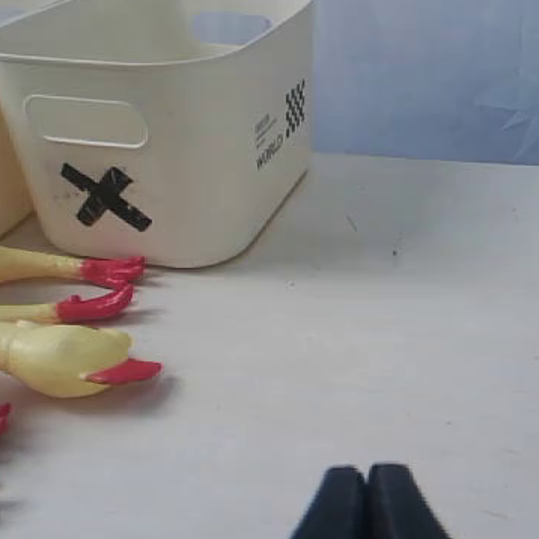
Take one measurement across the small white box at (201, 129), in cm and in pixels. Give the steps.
Actual size: about 22.3 cm
Endpoints: (11, 129), (309, 129)
Size in the image = 309 - 11 = 298 px
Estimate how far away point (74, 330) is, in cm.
38.6
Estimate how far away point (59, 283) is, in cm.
49.6
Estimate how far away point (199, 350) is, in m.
0.43
